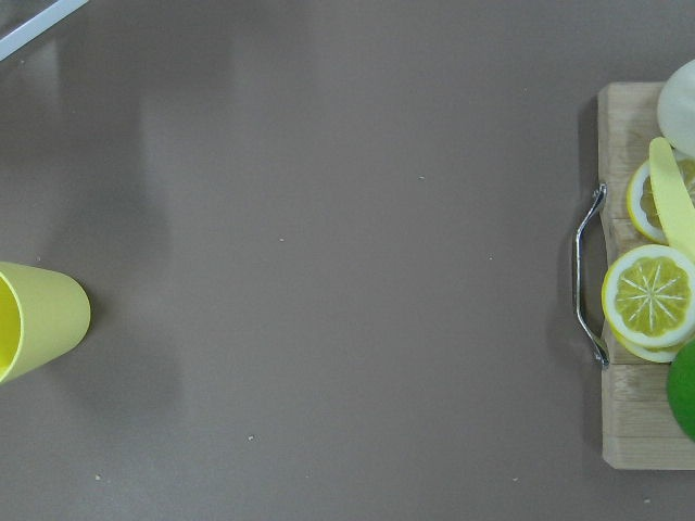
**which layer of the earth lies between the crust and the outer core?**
the mantle

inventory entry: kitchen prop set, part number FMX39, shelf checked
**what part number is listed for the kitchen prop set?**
The part number listed is FMX39.

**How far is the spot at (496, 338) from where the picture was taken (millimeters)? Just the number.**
324

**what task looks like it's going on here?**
It's hard to say for sure, but it may be a robot getting ready to pick up or move things on a table.

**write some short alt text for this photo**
A yellow cup lies on its side on a grey-brown surface, across from a wooden board with lemon slices on it.

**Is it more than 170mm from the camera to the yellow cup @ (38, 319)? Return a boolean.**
True

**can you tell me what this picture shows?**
It shows a mostly empty grey-brown surface with a yellow cup on its side at the left and, at the right, a wooden board with a metal handle holding lemon slices, a pale yellow flat piece, and white and green rounded items.

